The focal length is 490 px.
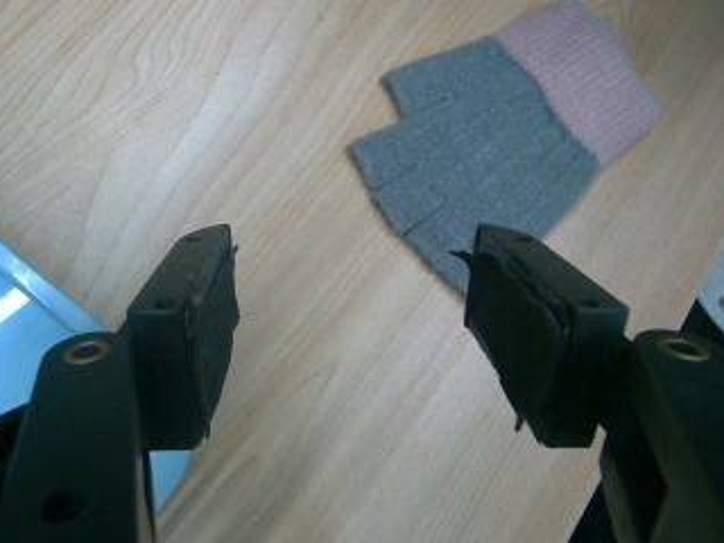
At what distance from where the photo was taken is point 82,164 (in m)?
0.20

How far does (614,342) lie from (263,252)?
0.513 feet

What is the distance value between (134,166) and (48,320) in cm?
7.4

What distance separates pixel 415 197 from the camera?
0.23 meters

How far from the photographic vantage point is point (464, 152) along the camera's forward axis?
241 mm

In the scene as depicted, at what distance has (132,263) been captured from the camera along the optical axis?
0.20 meters

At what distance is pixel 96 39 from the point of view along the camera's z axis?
0.706ft

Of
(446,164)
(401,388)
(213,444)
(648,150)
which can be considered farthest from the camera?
(648,150)

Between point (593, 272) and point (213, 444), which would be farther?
point (593, 272)

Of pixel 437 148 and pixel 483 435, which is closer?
pixel 483 435

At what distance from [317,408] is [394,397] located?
0.03m

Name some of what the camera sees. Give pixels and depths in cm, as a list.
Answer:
- glove (494,136): 24.7 cm

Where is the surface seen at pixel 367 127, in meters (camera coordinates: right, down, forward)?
(0.002, -0.069, 0.236)

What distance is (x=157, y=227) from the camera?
20.2 centimetres

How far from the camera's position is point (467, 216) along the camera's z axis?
0.23m

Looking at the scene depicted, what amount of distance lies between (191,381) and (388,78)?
0.664 feet

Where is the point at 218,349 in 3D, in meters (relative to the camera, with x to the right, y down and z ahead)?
(-0.028, 0.015, 0.093)

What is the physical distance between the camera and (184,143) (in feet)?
0.70
